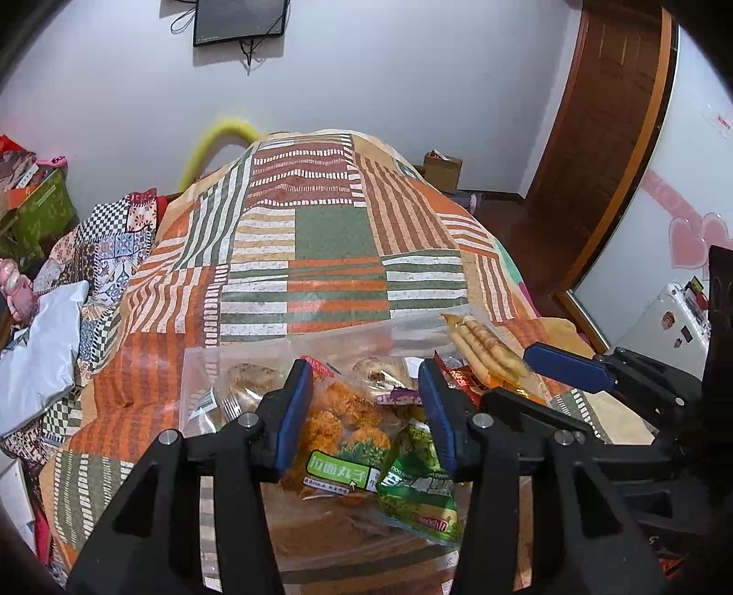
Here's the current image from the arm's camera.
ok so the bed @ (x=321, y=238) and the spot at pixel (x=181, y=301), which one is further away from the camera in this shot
the bed @ (x=321, y=238)
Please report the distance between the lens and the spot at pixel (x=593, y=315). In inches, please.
41.8 in
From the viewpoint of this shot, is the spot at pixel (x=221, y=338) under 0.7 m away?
yes
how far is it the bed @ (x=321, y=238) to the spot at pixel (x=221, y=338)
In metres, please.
0.190 m
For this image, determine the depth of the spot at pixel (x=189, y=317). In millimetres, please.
268 mm
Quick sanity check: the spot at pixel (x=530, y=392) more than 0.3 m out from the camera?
no
